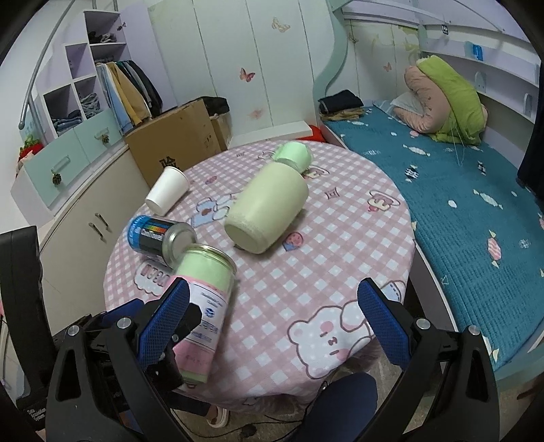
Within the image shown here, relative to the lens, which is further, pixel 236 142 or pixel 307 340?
pixel 236 142

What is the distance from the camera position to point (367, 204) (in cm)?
28.8

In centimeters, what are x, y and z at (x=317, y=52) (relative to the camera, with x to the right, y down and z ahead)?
(35.7, -132.0, 122.3)

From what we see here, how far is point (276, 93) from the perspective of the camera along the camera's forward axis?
1461mm

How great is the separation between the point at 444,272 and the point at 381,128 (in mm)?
1090

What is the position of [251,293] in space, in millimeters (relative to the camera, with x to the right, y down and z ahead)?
(-23, 81, 227)

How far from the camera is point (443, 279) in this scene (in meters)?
0.413

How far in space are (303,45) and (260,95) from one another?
55.8 centimetres

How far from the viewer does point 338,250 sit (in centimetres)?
24.4

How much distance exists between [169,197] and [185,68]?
59.58 inches

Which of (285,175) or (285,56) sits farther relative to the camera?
(285,56)

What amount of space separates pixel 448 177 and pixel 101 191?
64.22 inches

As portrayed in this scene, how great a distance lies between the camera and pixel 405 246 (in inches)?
8.60

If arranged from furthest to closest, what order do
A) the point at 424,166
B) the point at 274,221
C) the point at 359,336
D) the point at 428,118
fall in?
the point at 428,118
the point at 424,166
the point at 274,221
the point at 359,336

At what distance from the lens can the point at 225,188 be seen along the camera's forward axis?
412 millimetres

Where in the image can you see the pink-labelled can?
[204,306]

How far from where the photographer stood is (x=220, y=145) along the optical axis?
1.401m

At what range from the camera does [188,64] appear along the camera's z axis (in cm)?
121.4
